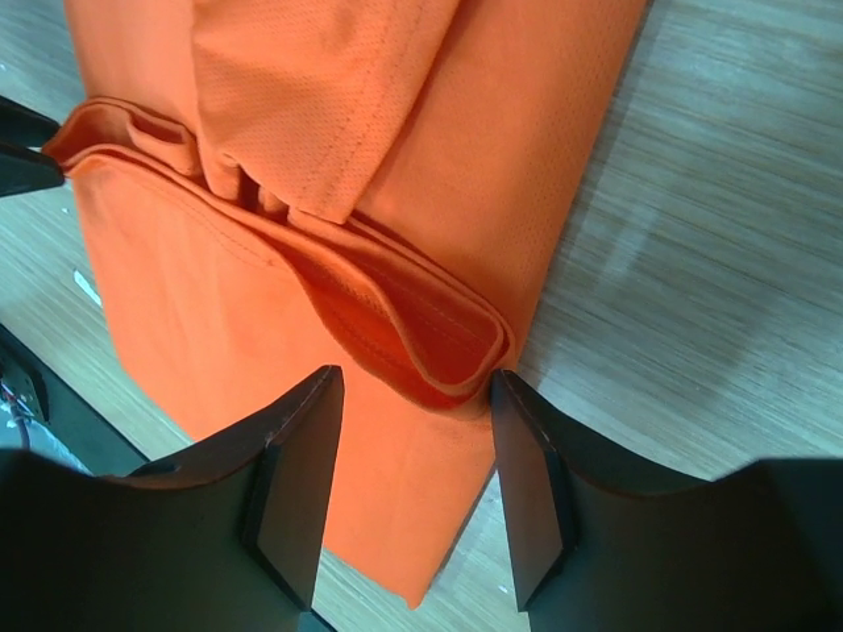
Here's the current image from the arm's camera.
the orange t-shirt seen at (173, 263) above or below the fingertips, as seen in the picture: Above.
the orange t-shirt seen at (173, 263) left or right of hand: Left.
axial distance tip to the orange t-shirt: 0.083 m.
